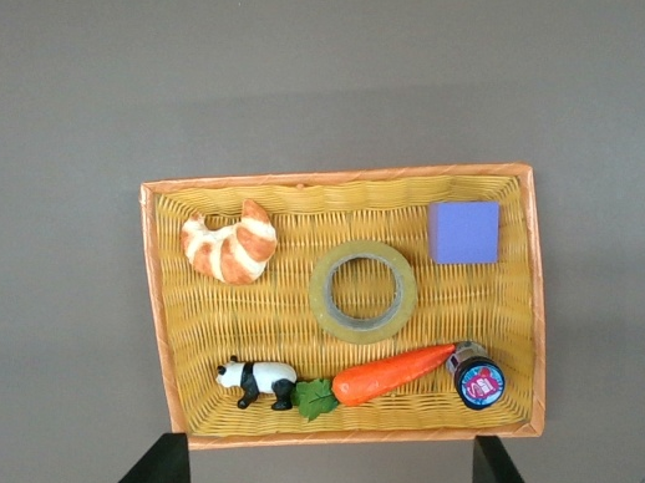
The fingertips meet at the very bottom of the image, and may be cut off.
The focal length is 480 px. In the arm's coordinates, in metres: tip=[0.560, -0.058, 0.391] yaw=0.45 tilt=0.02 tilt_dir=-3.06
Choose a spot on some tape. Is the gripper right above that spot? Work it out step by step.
Tape: pixel (361, 331)
Spot straight below the gripper: (358, 308)
Error right in the picture ~ 0.005 m
Error up in the picture ~ -0.018 m
Picture right, in the arm's axes = (cos(yaw), sin(yaw)) = (cos(0.45), sin(0.45)) = (0.900, 0.435)
Picture up, in the arm's axes = (-sin(yaw), cos(yaw)) = (-0.435, 0.900)
Move = error right * picture right + error up * picture up = 0.005 * (0.900, 0.435) + (-0.018) * (-0.435, 0.900) = (0.012, -0.014) m
New position = tip + move = (0.560, -0.058) + (0.012, -0.014) = (0.572, -0.072) m
Distance to move = sqrt(0.012**2 + (-0.014)**2) = 0.018 m
Lined up (within 0.02 m)? 0.018 < 0.02, so yes
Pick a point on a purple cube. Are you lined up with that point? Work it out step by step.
Purple cube: pixel (463, 227)
Spot straight below the gripper: (358, 308)
Error right in the picture ~ 0.108 m
Error up in the picture ~ 0.089 m
Picture right, in the arm's axes = (cos(yaw), sin(yaw)) = (cos(0.45), sin(0.45)) = (0.900, 0.435)
Picture up, in the arm's axes = (-sin(yaw), cos(yaw)) = (-0.435, 0.900)
Move = error right * picture right + error up * picture up = 0.108 * (0.900, 0.435) + 0.089 * (-0.435, 0.900) = (0.058, 0.127) m
New position = tip + move = (0.560, -0.058) + (0.058, 0.127) = (0.618, 0.069) m
Distance to move = sqrt(0.058**2 + 0.127**2) = 0.140 m
Lined up (within 0.02 m)? 0.140 >= 0.02, so no
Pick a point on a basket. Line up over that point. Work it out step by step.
Basket: pixel (488, 304)
Spot straight below the gripper: (358, 308)
Error right in the picture ~ 0.148 m
Error up in the picture ~ 0.003 m
Picture right, in the arm's axes = (cos(yaw), sin(yaw)) = (cos(0.45), sin(0.45)) = (0.900, 0.435)
Picture up, in the arm's axes = (-sin(yaw), cos(yaw)) = (-0.435, 0.900)
Move = error right * picture right + error up * picture up = 0.148 * (0.900, 0.435) + 0.003 * (-0.435, 0.900) = (0.132, 0.067) m
New position = tip + move = (0.560, -0.058) + (0.132, 0.067) = (0.692, 0.009) m
Distance to move = sqrt(0.132**2 + 0.067**2) = 0.148 m
Lined up before moving (within 0.02 m)? 0.148 >= 0.02, so no
